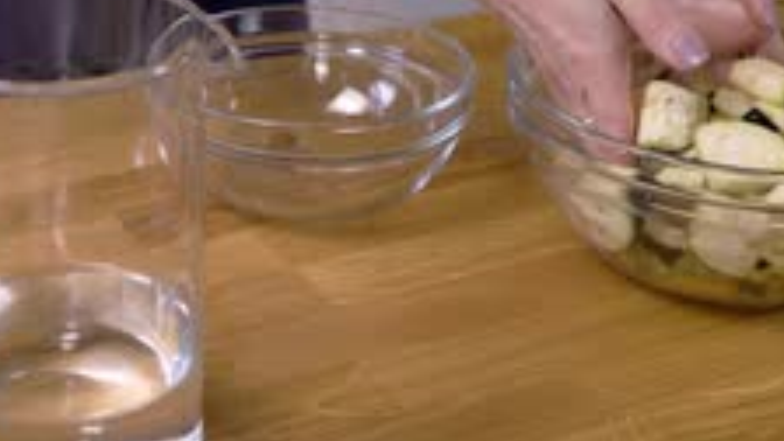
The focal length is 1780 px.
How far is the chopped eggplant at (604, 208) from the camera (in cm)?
90.7
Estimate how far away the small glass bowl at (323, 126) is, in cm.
106.1
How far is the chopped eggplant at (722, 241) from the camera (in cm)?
87.3
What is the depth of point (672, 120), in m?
0.90
